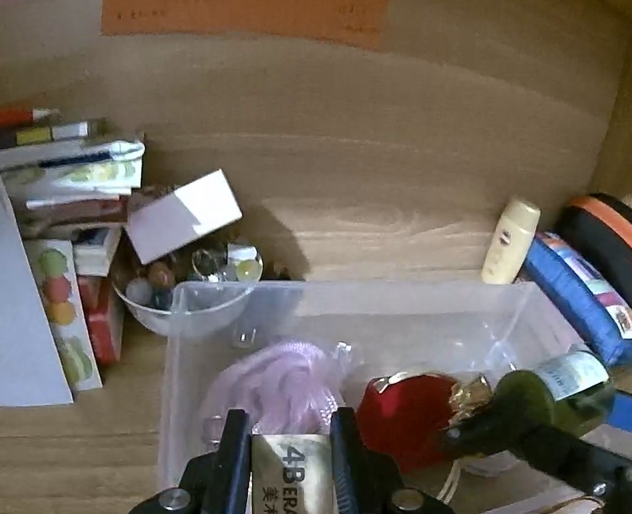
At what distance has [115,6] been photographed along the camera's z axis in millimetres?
218

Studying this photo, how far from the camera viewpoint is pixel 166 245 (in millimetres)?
246

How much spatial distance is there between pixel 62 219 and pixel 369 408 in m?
0.195

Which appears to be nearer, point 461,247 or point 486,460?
point 486,460

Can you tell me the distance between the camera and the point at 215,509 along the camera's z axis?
0.226 ft

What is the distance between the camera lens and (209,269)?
0.857 feet

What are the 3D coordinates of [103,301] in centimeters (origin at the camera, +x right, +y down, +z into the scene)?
(-13.0, 2.4, 22.7)

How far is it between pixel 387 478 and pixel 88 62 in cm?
29.7

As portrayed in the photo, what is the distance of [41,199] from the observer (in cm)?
16.9

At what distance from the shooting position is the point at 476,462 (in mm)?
212

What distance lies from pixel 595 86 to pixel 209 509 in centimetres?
51.1

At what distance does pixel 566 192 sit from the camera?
1.398ft

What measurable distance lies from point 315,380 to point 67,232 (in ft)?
0.513

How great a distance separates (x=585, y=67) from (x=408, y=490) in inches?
18.29

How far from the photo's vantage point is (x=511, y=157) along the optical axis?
38.1 cm

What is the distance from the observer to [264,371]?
0.221 metres

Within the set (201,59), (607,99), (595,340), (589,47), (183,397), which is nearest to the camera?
(183,397)

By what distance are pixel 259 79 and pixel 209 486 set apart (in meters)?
0.274

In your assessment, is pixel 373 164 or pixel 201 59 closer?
pixel 201 59

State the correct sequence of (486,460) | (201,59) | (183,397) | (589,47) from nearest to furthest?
1. (183,397)
2. (486,460)
3. (201,59)
4. (589,47)

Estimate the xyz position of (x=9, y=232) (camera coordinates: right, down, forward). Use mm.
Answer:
(-144, -17, 155)

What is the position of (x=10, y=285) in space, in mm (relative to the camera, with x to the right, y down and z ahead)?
(-158, 9, 170)

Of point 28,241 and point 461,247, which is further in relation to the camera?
point 461,247
